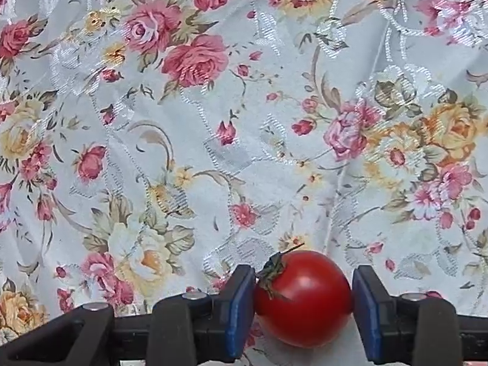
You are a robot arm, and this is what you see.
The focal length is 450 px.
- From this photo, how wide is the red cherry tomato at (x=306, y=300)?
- Around 33 mm
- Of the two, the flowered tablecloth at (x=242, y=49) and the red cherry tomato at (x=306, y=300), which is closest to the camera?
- The red cherry tomato
